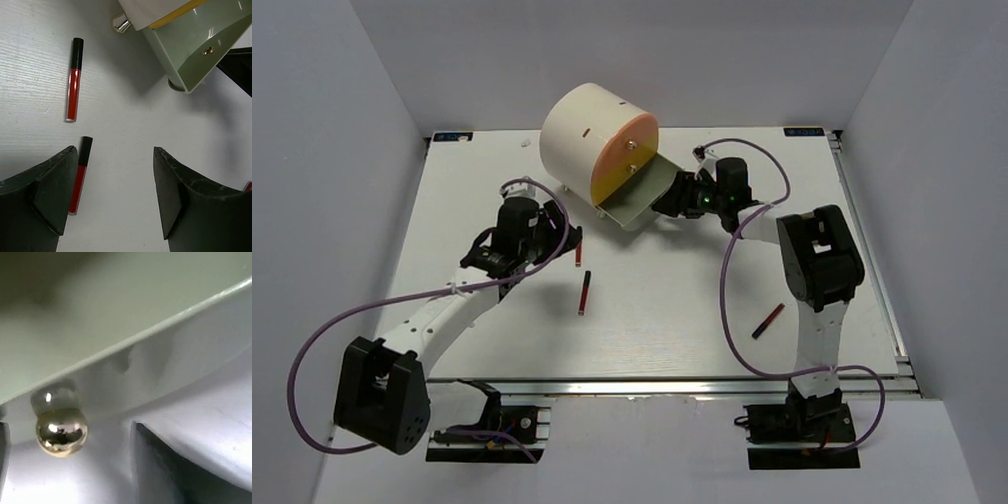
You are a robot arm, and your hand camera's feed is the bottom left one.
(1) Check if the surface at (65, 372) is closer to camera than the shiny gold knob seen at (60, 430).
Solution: Yes.
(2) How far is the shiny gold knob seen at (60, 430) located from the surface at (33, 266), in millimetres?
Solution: 125
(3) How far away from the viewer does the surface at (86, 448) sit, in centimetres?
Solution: 21.1
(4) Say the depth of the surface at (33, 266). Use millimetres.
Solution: 219
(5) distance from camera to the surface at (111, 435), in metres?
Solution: 0.203
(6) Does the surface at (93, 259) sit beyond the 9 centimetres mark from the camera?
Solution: Yes.
